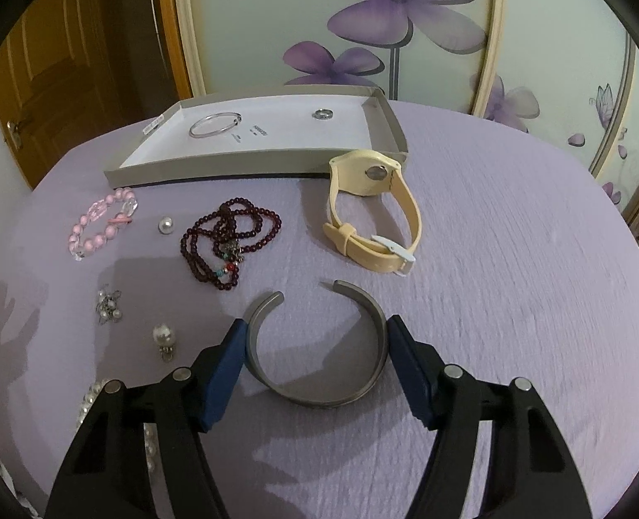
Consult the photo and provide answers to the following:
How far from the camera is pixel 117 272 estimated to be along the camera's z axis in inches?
5.68

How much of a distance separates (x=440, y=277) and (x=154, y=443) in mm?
183

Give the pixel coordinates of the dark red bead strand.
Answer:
(227,245)

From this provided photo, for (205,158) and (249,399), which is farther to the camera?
(205,158)

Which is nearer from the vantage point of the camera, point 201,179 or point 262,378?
point 262,378

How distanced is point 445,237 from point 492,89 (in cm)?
76.1

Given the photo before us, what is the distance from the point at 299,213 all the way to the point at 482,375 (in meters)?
0.151

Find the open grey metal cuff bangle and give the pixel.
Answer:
(318, 386)

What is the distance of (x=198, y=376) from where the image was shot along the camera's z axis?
7.4cm

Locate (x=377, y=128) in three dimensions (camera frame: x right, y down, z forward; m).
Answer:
(0.063, -0.141, 0.247)

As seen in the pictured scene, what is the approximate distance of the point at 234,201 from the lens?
0.178m

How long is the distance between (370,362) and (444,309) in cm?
5.2

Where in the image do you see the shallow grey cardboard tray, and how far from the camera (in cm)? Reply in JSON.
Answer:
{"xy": [252, 170], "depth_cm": 18.9}

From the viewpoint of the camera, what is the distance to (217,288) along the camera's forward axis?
138 millimetres

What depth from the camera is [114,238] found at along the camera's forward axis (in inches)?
6.46

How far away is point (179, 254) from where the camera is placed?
153 millimetres

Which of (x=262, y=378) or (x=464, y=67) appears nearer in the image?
(x=262, y=378)

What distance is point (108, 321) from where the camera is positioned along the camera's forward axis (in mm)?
122

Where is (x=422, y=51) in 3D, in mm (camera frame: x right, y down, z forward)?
(268, -538, 459)

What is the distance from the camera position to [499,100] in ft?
1.773

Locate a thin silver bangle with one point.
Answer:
(214, 124)

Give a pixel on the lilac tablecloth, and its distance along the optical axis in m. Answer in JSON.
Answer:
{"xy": [505, 245], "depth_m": 0.156}
